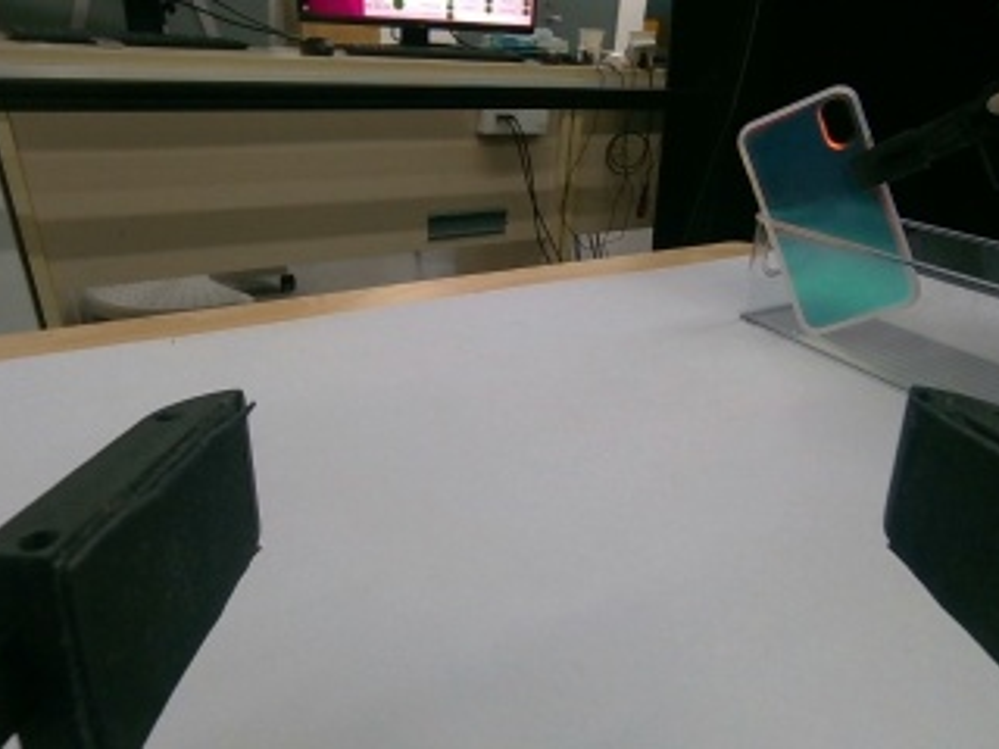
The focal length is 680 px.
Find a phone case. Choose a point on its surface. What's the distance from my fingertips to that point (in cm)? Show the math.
Where the fingertips would meet: pixel (558, 413), depth ≈ 11.2 cm
Phone case: pixel (828, 216), depth ≈ 43.5 cm
Forward = object depth - fingertip depth = 43.5 - 11.2 = 32.3 cm
Right of the fingertips ≈ 20.6 cm
Down from the fingertips ≈ -10.8 cm
Total distance = √(forward² + right² + down²) = √(32.3² + 20.6² + (-10.8)²) = 39.8 cm
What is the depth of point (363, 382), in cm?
36.2
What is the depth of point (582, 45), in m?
1.85
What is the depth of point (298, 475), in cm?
28.1
